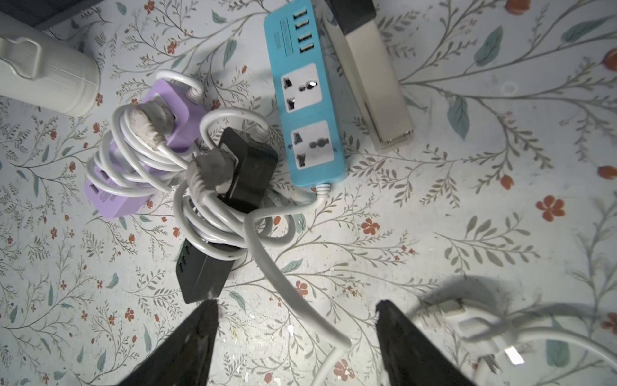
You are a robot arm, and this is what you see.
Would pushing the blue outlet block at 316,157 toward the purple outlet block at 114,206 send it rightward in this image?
no
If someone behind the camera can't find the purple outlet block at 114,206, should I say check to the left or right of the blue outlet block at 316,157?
left
